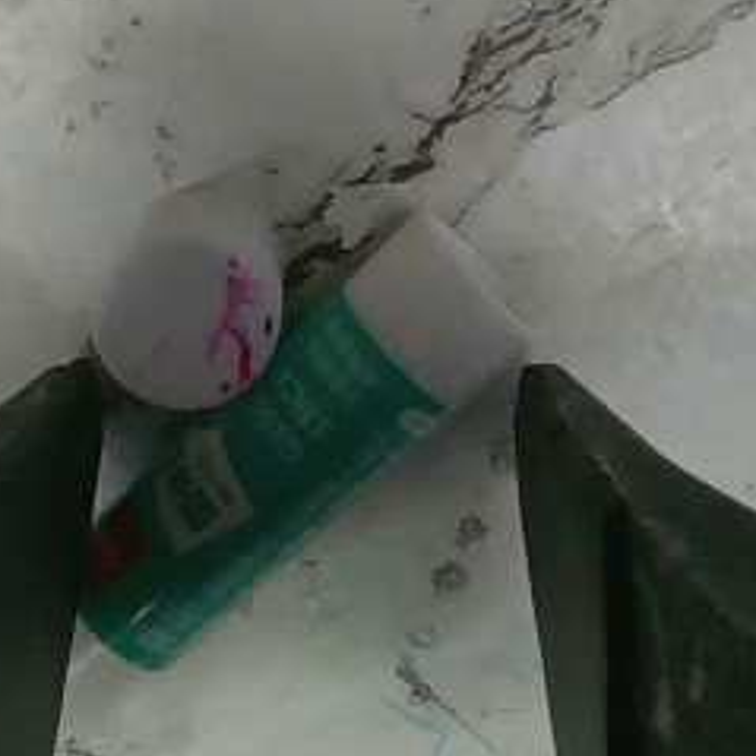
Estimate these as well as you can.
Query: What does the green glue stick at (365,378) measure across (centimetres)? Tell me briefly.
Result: roughly 1.7 centimetres
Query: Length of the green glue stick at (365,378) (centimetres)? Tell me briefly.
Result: It comes to about 6.1 centimetres.
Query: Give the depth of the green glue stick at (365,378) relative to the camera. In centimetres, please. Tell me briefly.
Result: I'd say 13.4 centimetres.
